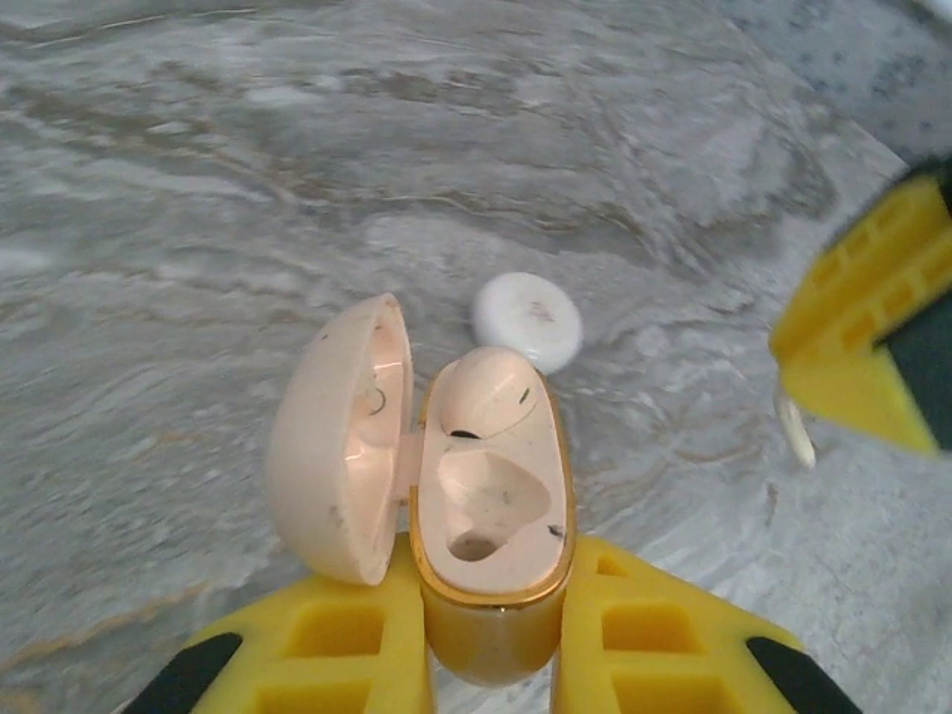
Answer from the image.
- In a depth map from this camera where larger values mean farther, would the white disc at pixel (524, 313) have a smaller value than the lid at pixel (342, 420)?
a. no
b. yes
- a
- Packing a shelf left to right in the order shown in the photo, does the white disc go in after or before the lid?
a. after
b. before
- a
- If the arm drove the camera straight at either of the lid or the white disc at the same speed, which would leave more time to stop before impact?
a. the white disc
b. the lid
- a
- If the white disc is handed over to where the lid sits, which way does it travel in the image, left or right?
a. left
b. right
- a
